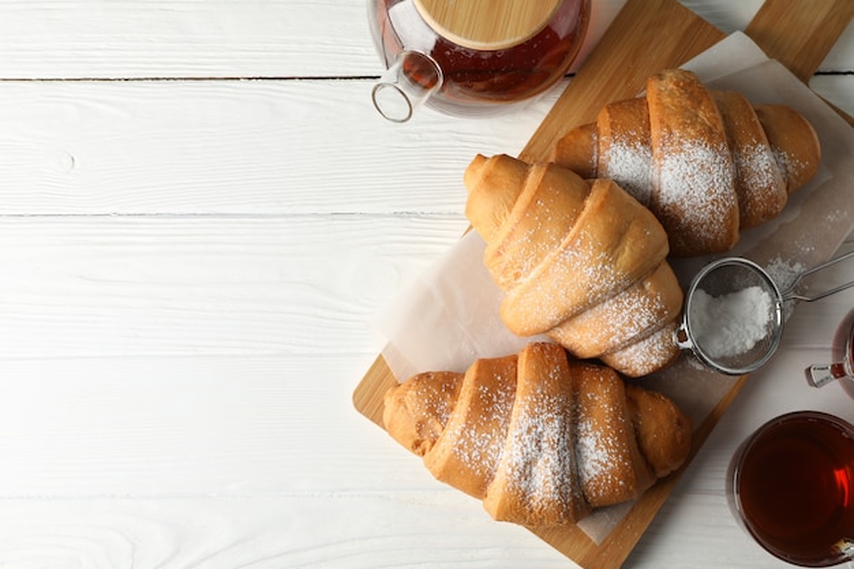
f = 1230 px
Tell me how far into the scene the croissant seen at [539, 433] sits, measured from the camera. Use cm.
Its depth is about 56.0 cm.
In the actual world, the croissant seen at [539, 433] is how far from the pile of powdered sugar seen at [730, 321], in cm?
About 11.1 cm apart.
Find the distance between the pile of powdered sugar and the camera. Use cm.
The pile of powdered sugar sits about 59.1 cm away.
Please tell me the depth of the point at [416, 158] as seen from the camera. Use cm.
64.2 cm, roughly.
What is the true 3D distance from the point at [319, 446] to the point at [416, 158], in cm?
roughly 15.8 cm
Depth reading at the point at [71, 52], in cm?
It's about 65.3 cm away.
